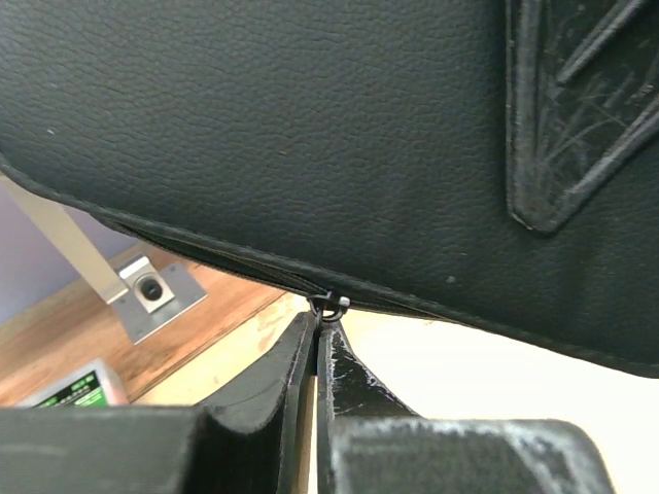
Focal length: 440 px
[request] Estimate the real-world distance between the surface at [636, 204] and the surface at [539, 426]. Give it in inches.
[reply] Roughly 4.0 in
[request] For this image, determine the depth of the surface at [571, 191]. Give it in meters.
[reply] Roughly 0.105 m
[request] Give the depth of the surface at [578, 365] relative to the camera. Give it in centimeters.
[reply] Roughly 37.6 cm
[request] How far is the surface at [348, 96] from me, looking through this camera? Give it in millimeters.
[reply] Roughly 110 mm
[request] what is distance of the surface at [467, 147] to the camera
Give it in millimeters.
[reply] Roughly 110 mm
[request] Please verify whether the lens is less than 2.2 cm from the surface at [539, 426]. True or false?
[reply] False
